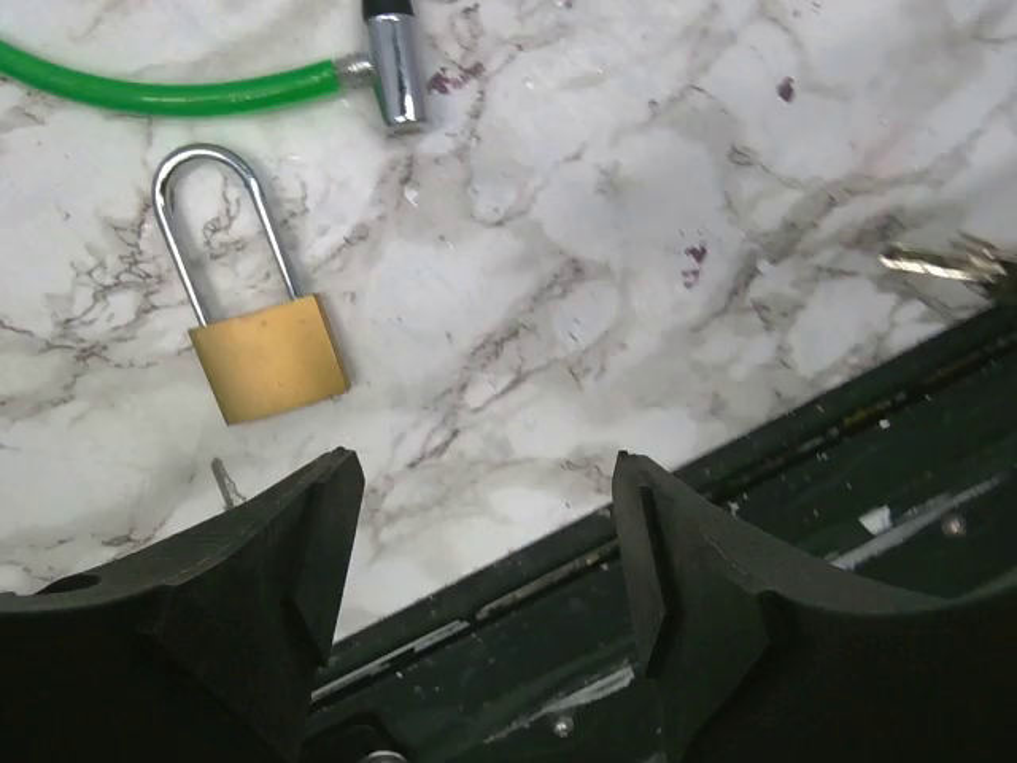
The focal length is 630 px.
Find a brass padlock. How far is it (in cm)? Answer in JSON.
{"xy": [270, 361], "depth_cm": 26.8}
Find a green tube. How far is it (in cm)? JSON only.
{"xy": [283, 88], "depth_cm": 24.3}
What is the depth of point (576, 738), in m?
0.35
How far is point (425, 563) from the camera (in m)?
0.32
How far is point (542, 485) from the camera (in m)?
0.31
